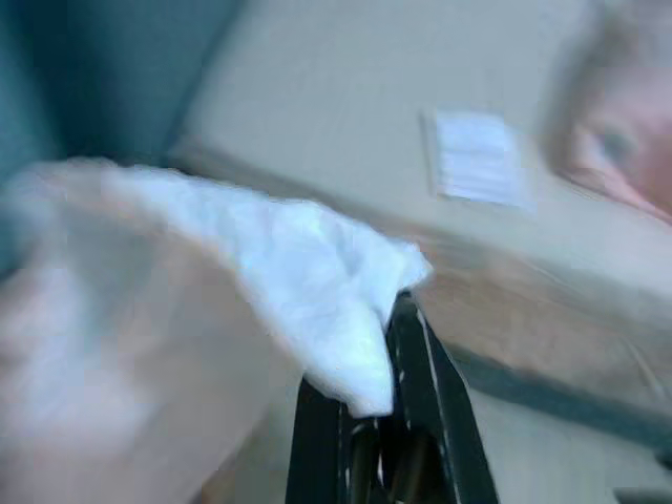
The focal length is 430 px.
measured depth of the spot at pixel x=435, y=234	0.506m
distance from camera to the spot at pixel x=628, y=421	0.790m
the spot at pixel x=602, y=155 depth value	0.573m
the spot at pixel x=330, y=360 observed depth	0.068m
point-to-point distance the spot at pixel x=628, y=421–the spot at pixel x=435, y=234	0.612m
closer to viewer the spot at pixel x=506, y=343 vs the spot at pixel x=321, y=415	the spot at pixel x=321, y=415
d(the spot at pixel x=321, y=415, the spot at pixel x=602, y=155)	0.638m
